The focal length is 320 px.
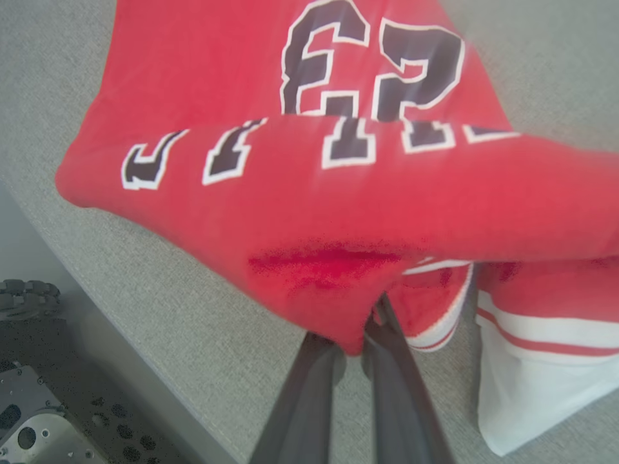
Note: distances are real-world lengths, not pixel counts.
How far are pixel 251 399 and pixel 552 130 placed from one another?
0.238 meters

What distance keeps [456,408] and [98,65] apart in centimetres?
32.0

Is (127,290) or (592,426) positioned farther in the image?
(127,290)

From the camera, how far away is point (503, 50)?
7.62 inches

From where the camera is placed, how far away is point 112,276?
223 millimetres

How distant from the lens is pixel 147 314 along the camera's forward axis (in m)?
0.211

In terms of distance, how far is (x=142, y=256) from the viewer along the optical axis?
0.709 feet

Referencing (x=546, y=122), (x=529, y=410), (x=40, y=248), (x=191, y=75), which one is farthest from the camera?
(x=40, y=248)

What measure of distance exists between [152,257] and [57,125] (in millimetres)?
126

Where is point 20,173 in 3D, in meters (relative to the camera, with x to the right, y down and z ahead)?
(-0.214, -0.043, 0.262)

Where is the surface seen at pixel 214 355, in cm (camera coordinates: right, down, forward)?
(-5.6, 7.4, 19.3)

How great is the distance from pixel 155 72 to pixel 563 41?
0.847 feet

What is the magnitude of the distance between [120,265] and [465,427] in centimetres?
23.0

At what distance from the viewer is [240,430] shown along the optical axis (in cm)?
18.3

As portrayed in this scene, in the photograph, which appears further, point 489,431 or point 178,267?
point 178,267

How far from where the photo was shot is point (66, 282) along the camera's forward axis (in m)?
0.242

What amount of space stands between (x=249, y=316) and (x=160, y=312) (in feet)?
0.201

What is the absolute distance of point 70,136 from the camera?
24.5 centimetres

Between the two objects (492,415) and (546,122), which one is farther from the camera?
(546,122)

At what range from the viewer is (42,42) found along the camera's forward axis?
0.870ft

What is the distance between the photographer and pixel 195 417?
0.194m

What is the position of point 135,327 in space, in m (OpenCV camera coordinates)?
(-0.111, 0.062, 0.214)

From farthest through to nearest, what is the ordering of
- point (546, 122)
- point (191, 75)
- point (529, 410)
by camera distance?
point (191, 75) → point (546, 122) → point (529, 410)
